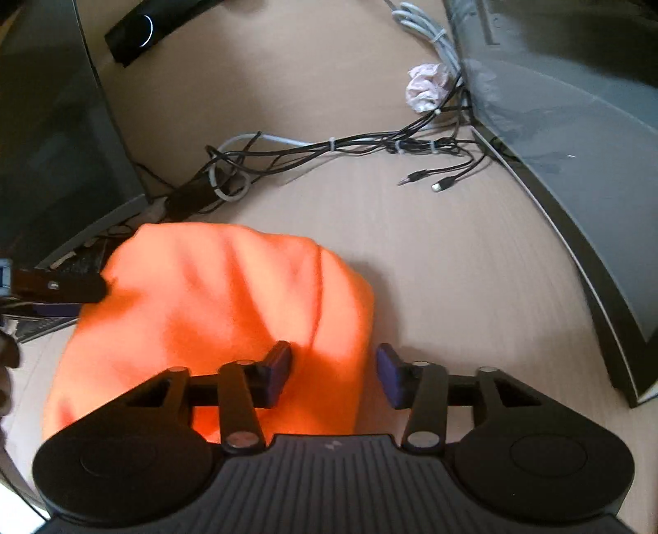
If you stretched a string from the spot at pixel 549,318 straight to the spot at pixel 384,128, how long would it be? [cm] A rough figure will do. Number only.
36
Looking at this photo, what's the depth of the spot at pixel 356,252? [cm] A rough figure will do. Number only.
26
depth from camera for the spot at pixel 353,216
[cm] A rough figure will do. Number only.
29
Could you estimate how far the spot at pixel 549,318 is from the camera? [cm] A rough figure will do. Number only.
16
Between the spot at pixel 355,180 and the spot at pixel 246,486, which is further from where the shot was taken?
spot at pixel 355,180
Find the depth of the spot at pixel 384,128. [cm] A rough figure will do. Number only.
41
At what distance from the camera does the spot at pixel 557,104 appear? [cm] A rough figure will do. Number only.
14
